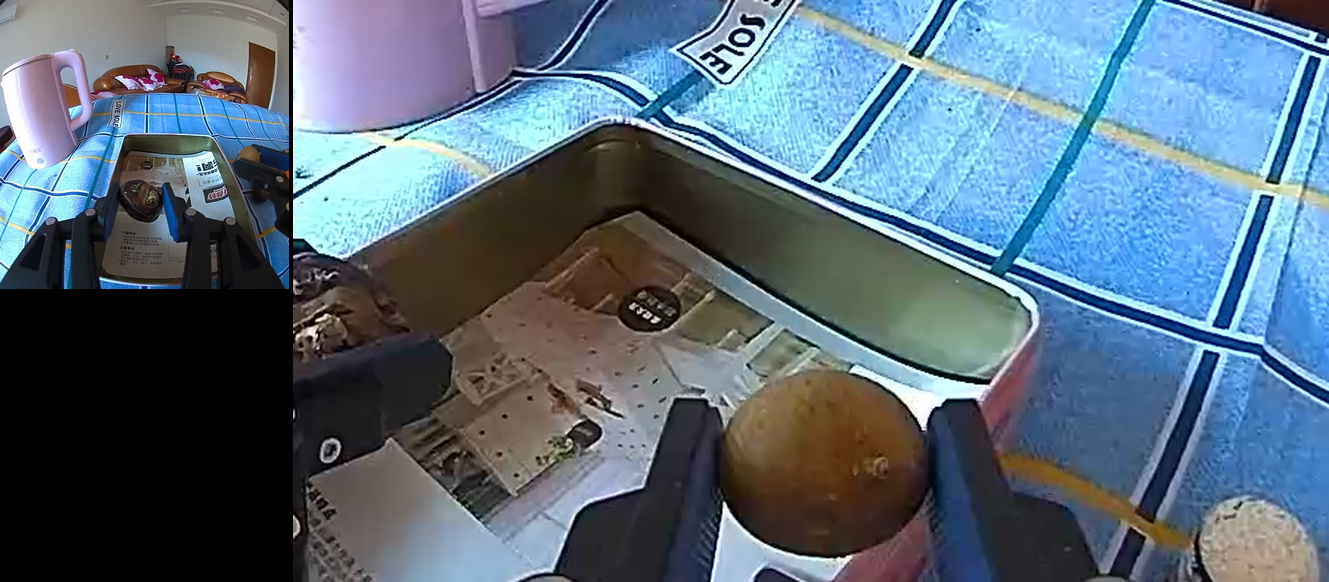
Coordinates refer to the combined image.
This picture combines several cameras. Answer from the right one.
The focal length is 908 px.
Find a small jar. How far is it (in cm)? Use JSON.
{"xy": [1249, 563], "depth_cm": 17.5}
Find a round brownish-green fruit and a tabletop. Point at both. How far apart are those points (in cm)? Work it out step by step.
Round brownish-green fruit: pixel (824, 463), depth ~ 11.0 cm
Tabletop: pixel (1323, 239), depth ~ 29.4 cm
Offset across the image ~ 18.5 cm
Depth offset = 29.4 - 11.0 = 18.4 cm
Straight-line distance = sqrt(offset across the image**2 + depth offset**2) = sqrt(18.5**2 + 18.4**2) = 26.1 cm
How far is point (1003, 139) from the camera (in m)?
0.349
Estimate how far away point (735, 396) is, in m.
0.245
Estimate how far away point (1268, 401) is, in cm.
24.9
